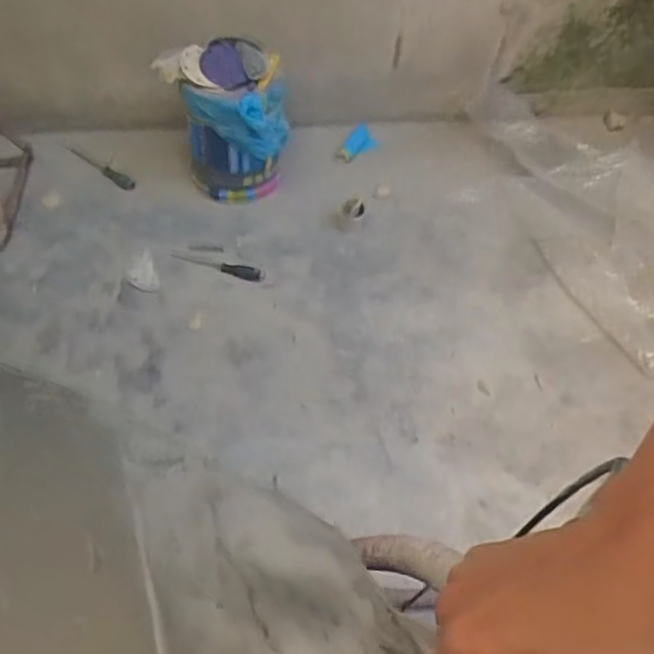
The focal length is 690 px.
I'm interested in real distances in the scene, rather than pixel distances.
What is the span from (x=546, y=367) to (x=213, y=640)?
1.356 meters

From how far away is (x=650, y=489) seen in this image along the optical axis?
28.0cm

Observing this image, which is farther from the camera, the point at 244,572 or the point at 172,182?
the point at 172,182

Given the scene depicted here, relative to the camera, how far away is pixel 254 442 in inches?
59.09

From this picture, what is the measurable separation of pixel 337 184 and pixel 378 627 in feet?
5.503

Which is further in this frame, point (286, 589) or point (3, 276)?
point (3, 276)

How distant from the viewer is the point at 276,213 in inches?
73.06

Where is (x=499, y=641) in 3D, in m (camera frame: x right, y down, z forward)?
(0.066, 0.120, 0.265)

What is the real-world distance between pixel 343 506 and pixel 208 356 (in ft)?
1.540

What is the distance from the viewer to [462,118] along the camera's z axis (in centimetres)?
205.4

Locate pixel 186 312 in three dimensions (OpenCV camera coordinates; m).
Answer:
(-0.344, -0.036, 1.682)

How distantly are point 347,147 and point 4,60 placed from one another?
0.945 meters

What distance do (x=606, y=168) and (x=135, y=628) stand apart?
75.83 inches

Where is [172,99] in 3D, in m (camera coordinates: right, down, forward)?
(-0.408, -0.600, 1.808)

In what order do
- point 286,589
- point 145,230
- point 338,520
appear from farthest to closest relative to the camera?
point 145,230
point 338,520
point 286,589

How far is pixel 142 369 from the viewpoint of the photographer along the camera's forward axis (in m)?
1.551

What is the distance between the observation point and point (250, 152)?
1772mm

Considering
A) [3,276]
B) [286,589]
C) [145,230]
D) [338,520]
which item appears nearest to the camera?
[286,589]

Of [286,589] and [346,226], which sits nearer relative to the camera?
[286,589]

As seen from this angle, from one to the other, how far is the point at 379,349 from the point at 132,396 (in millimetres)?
573

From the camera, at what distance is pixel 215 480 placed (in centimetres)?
50.8

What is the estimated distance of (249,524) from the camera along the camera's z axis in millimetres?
480

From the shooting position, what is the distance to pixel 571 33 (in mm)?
1973
